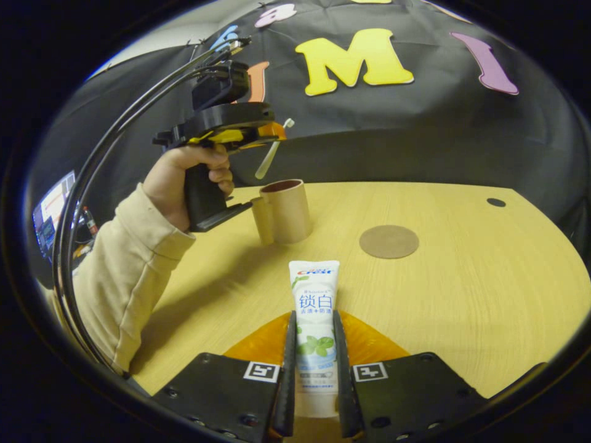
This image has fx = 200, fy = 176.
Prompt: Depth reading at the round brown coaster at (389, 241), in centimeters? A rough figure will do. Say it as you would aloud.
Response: Twenty-seven centimetres.

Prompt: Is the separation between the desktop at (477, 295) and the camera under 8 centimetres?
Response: No.

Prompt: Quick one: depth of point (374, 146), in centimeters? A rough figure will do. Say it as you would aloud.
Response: Fifty centimetres.

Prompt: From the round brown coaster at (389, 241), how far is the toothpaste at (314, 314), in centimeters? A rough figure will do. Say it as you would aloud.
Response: Twenty centimetres.

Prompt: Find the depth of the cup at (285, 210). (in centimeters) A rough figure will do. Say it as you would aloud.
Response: Thirty-one centimetres.

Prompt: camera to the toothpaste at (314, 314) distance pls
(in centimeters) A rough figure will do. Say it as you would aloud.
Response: Twelve centimetres.

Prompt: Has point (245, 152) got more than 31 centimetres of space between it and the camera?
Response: Yes.

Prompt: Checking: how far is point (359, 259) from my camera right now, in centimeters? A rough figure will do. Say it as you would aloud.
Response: Twenty-five centimetres.

